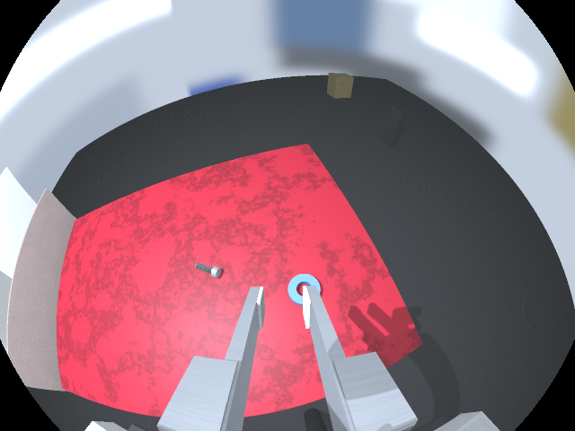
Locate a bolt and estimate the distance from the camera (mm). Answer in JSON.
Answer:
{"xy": [208, 269], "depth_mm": 401}

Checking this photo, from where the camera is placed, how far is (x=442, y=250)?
3.963 feet

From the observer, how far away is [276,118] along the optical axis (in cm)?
235.3

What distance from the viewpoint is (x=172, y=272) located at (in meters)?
0.412

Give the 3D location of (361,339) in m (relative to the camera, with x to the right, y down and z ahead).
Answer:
(0.152, 0.255, 0.322)

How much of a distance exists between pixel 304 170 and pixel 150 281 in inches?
21.90

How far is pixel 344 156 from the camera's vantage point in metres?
1.852

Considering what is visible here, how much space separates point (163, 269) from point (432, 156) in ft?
9.213

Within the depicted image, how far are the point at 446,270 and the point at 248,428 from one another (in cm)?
171.8

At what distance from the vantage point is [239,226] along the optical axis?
48.9cm

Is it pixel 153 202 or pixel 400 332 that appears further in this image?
pixel 153 202

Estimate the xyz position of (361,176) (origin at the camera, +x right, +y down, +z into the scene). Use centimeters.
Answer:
(68.3, -36.0, 168.2)

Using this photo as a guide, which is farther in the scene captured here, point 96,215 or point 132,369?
point 96,215

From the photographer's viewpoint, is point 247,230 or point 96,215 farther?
point 96,215

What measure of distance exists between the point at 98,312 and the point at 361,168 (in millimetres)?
2044

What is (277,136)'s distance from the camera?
2088mm

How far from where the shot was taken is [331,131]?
2.147m

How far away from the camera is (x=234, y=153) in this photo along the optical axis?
1920 mm
